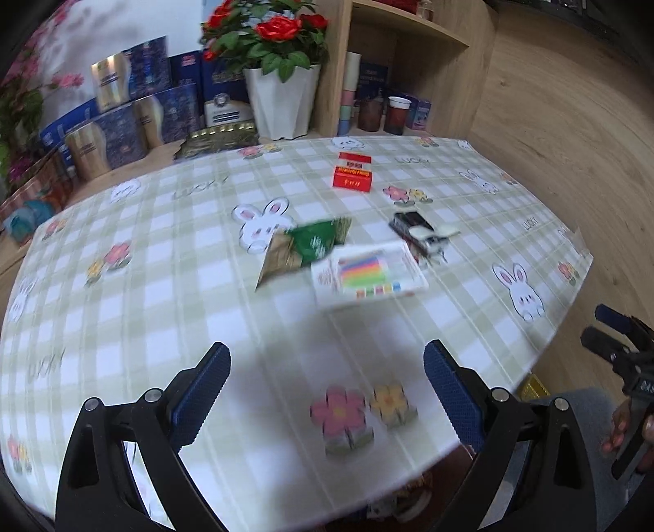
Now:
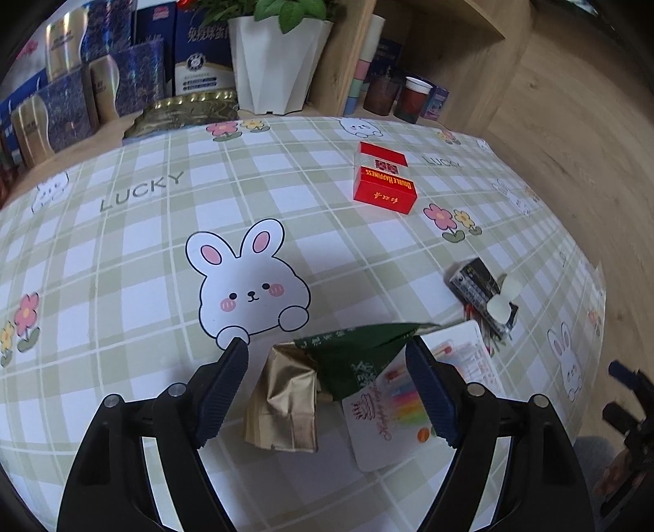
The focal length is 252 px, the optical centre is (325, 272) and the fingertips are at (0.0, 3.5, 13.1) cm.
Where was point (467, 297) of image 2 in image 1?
[400, 230]
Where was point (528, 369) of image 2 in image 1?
[465, 283]
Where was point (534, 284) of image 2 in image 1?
[482, 235]
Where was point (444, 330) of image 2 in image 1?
[380, 244]
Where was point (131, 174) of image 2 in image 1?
[191, 179]
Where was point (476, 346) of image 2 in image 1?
[403, 254]
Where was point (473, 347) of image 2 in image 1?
[401, 254]
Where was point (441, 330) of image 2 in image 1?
[378, 244]
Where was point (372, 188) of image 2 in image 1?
[342, 178]
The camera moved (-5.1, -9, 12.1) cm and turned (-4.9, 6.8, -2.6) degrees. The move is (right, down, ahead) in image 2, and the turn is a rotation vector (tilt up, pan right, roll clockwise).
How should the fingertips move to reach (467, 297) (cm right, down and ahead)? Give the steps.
Match in image 1: (400, 230)
Lens distortion: too large to triangulate
Depth ≈ 16.9 cm
Right of the camera ≈ 10.8 cm
Down from the camera ≈ 1.9 cm
Offset = (right, down, depth) - fingertips = (10.8, 1.9, 16.9) - (0.0, 3.5, 13.1) = (10.8, -1.6, 3.8) cm
Would the fingertips close on that exact spot? no
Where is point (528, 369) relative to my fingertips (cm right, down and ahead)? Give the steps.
Match in image 1: (465, 283)
Lens distortion: too large to triangulate
Depth ≈ 15.6 cm
Right of the camera ≈ 18.1 cm
Down from the camera ≈ 8.6 cm
Offset = (right, down, depth) - fingertips = (18.1, 8.6, 15.6) - (0.0, 3.5, 13.1) = (18.1, 5.1, 2.5) cm
Would the fingertips close on that exact spot? no
